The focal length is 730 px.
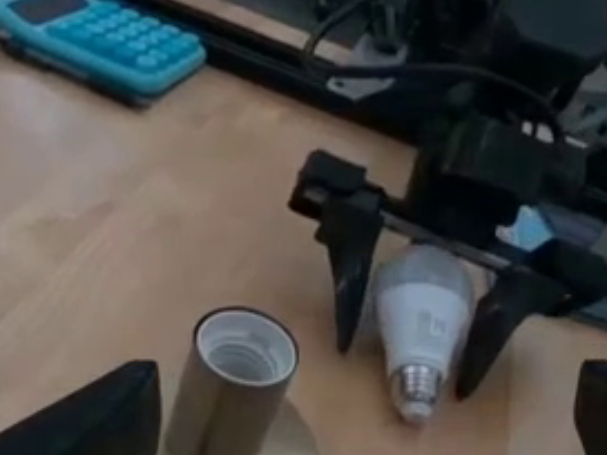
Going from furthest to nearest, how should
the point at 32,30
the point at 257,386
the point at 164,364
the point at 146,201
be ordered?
the point at 32,30 → the point at 146,201 → the point at 164,364 → the point at 257,386

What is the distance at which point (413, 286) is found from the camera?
15.64 inches

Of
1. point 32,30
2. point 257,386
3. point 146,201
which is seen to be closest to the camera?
point 257,386

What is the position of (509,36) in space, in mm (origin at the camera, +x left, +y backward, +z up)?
(-107, -381, 99)

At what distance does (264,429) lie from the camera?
0.282 m

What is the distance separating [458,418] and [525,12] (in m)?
0.221

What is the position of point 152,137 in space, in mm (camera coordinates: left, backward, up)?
(112, -542, 67)

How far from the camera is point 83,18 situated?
0.611 meters

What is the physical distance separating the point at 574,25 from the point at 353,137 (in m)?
0.279

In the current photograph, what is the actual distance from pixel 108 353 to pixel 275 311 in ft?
0.343

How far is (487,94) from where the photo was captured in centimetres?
40.2

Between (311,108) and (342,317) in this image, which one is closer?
(342,317)

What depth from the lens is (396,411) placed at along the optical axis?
38.5cm

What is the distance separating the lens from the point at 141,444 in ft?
0.313

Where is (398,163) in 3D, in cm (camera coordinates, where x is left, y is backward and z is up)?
(-8.2, -62.7, 5.4)

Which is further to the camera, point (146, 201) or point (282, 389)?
point (146, 201)

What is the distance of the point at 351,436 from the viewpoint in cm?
36.5

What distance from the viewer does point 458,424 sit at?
39.3cm

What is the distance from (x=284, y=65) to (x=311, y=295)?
12.13 inches

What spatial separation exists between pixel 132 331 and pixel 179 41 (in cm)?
33.6

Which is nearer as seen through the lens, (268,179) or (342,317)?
(342,317)

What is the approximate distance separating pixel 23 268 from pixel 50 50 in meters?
0.246

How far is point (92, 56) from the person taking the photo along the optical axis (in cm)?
56.8
